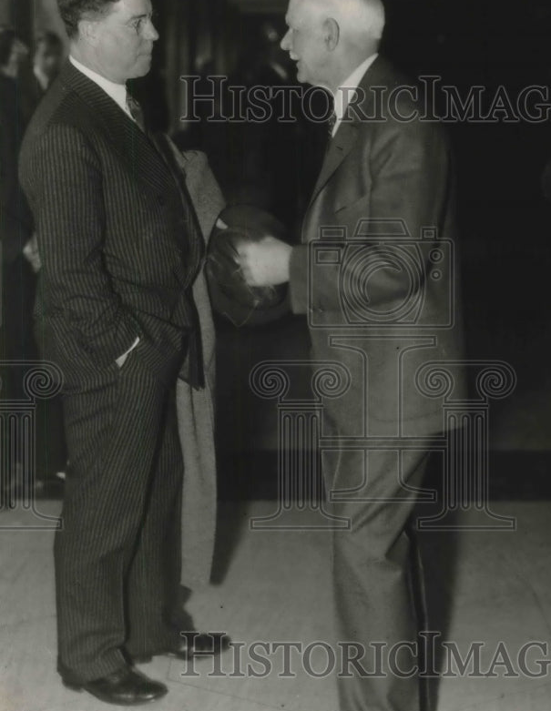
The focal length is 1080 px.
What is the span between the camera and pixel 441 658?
8.76 feet

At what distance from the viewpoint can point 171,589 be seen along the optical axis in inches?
105

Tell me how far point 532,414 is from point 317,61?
1.00 m

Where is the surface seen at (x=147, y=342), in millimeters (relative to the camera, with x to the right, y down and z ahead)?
(-300, -30, 2521)

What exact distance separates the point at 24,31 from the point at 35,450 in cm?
102

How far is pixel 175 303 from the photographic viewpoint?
255cm

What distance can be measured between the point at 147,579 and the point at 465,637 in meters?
0.81

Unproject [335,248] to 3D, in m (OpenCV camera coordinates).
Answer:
(0.13, -0.24, 2.43)

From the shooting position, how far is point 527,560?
9.03 feet

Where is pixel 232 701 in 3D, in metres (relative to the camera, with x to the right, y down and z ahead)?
(-0.11, 0.85, 2.64)

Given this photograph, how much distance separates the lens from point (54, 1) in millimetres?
2584

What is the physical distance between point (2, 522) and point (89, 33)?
120 centimetres

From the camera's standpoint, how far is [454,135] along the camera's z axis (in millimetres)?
2591

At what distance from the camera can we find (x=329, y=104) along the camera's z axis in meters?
2.56

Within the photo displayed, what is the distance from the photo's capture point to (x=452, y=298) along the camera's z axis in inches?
98.3

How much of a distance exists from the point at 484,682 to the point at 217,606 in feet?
2.28

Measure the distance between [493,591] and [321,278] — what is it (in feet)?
3.15

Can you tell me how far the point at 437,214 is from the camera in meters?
2.39
